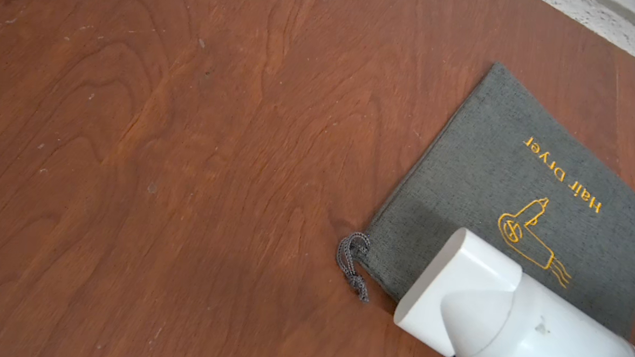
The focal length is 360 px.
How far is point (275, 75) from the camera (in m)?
0.28
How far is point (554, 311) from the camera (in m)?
0.20
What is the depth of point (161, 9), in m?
0.28
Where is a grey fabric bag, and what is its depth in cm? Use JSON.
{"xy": [503, 177], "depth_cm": 30.8}
